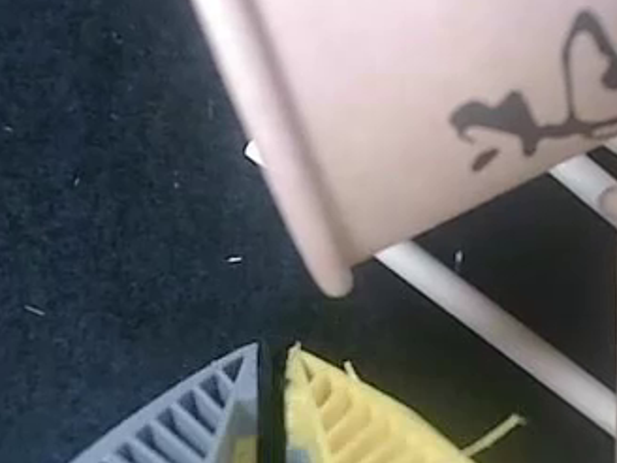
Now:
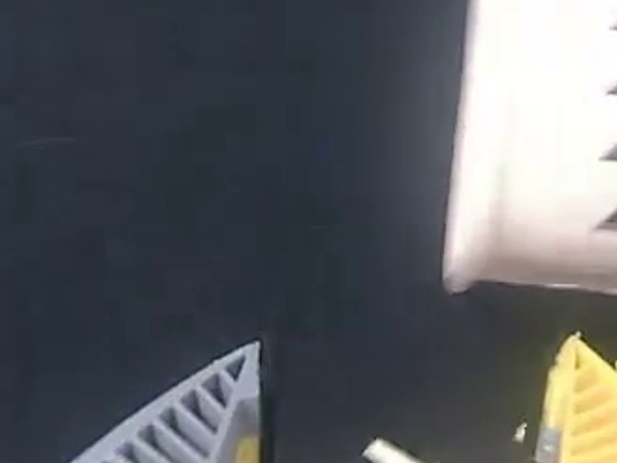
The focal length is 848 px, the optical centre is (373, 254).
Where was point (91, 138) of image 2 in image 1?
out of view
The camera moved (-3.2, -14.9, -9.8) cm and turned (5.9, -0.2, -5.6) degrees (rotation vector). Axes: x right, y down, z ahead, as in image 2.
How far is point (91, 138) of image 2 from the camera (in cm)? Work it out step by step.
Same point in image 1: out of view, so can't triangulate
Depth by eye ~ 26.6 cm
